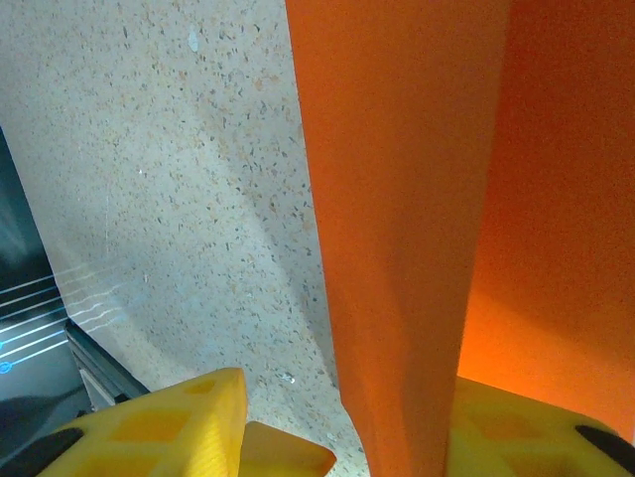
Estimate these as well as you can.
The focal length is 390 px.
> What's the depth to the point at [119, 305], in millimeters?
366
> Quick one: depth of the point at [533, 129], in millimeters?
90
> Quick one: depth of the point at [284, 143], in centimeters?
15
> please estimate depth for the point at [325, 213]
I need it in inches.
5
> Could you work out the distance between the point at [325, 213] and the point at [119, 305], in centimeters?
31
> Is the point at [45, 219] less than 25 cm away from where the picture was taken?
no
